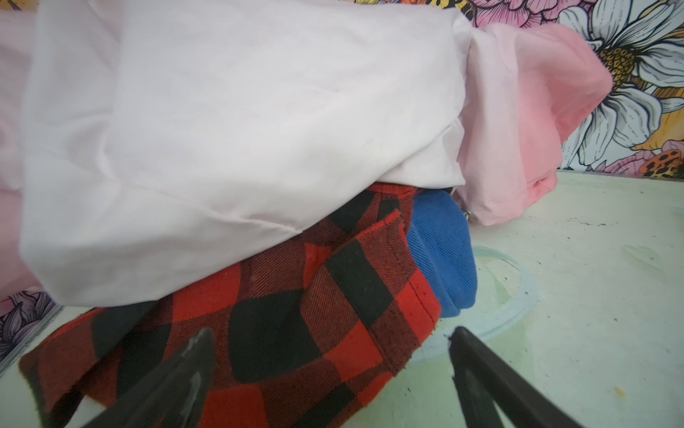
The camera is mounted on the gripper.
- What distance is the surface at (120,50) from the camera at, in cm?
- I'd estimate 9.5 cm.
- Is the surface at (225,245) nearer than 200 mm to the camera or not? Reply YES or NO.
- YES.
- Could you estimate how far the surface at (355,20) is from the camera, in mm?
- Its depth is about 123 mm.
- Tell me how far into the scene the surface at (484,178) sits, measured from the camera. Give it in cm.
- Close to 21.7 cm.
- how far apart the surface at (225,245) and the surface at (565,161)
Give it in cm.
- approx 59.8 cm
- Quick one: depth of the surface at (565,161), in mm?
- Its depth is about 446 mm.
